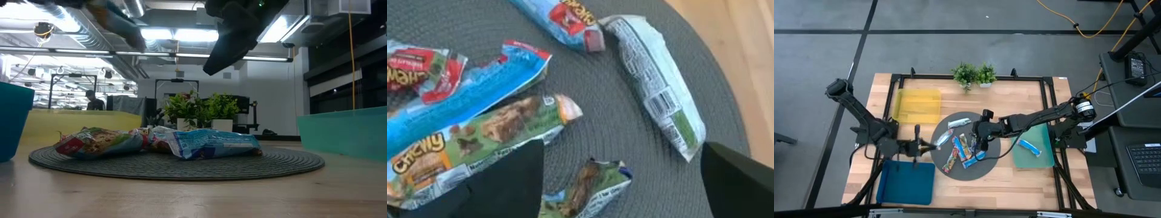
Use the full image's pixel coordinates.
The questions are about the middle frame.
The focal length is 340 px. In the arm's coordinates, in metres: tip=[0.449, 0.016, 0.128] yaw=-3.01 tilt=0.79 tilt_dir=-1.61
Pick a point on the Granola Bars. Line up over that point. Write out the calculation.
Granola Bars: pixel (461, 144)
Going straight down, the gripper lands at: (577, 205)
Gap right in the picture ≈ -0.071 m
Gap up in the picture ≈ 0.034 m
Picture right, in the arm's axes = (cos(yaw), sin(yaw)) = (cos(-3.01), sin(-3.01)) = (-0.991, -0.131)
Picture up, in the arm's axes = (-sin(yaw), cos(yaw)) = (0.131, -0.991)
Move = gap right * picture right + gap up * picture up = -0.071 * (-0.991, -0.131) + 0.034 * (0.131, -0.991) = (0.075, -0.024) m
Goal = tip + move = (0.449, 0.016) + (0.075, -0.024) = (0.524, -0.008) m
Distance to move = sqrt(0.075^2 + (-0.024)^2) = 0.079 m
Lined up before moving (within 0.02 m)? 0.079 >= 0.02, so no
